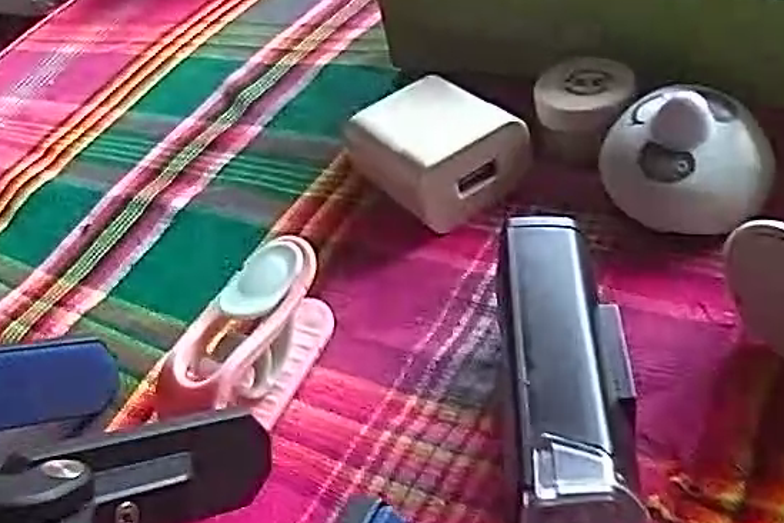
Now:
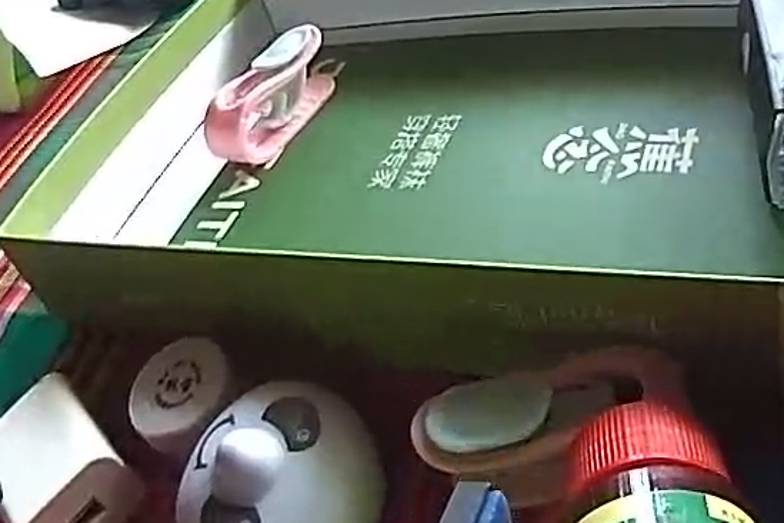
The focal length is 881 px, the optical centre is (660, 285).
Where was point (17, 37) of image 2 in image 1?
out of view
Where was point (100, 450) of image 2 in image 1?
[510, 118]
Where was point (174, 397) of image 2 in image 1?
[586, 89]
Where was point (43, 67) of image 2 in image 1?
out of view
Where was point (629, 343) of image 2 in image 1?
out of view
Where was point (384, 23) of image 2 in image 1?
out of view
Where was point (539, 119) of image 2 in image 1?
out of view
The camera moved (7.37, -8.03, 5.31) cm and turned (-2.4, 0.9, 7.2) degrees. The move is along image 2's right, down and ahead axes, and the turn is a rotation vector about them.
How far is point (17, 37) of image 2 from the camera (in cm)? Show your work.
In image 1: out of view, so can't triangulate
Depth by eye ~ 28.4 cm
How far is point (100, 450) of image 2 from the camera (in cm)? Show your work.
In image 1: (510, 118)
Lens distortion: too large to triangulate
Depth by eye ~ 15.7 cm
